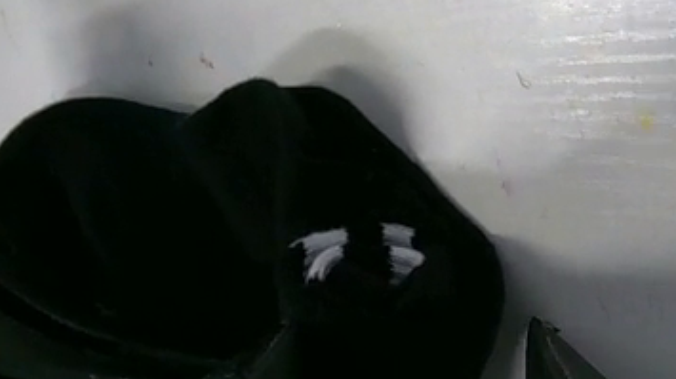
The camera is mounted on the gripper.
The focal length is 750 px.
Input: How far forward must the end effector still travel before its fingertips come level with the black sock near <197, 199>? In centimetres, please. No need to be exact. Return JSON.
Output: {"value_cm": 5}
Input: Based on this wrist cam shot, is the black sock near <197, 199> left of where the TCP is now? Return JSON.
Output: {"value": true}
